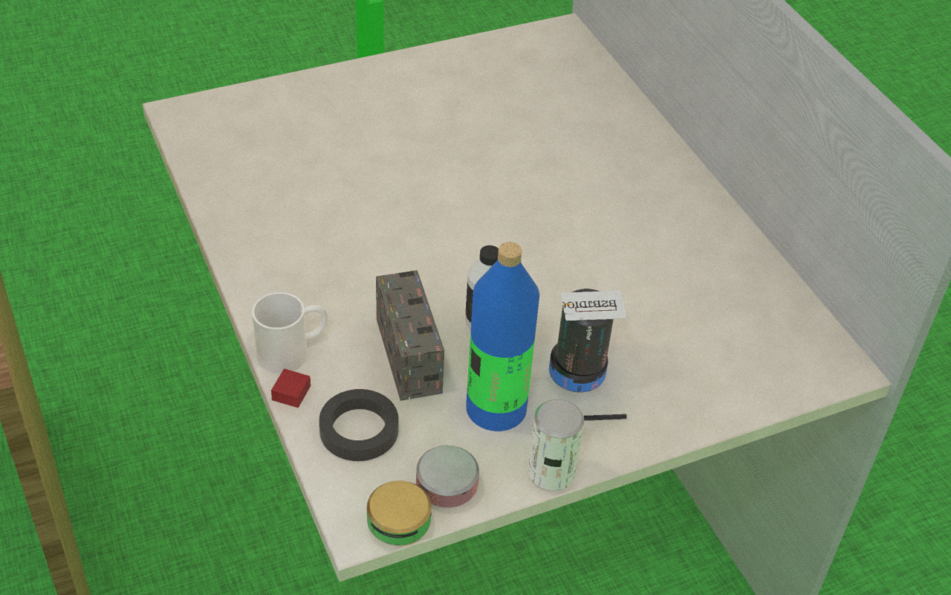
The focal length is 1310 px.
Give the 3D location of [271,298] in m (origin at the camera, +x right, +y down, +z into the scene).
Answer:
(-0.296, 0.002, 1.909)

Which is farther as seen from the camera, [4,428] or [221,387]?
[221,387]

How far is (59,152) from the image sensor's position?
3.396 m

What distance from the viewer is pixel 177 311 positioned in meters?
3.017

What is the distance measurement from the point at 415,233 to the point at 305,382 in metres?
0.378

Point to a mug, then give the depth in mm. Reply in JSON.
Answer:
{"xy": [285, 340], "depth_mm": 1875}

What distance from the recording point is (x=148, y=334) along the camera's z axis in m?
2.963

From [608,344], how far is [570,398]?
101 millimetres

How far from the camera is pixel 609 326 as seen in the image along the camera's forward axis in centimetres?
184.5

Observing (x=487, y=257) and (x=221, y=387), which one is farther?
(x=221, y=387)

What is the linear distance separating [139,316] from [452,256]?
1.153m

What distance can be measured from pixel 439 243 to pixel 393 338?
1.018 feet

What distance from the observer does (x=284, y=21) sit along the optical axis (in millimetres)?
3867

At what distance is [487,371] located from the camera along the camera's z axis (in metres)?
1.781

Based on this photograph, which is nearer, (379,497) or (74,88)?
(379,497)

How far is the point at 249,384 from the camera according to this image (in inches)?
113.08

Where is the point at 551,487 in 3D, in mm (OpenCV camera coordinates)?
(103, 258, 1785)

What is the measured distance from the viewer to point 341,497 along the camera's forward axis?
1772 millimetres
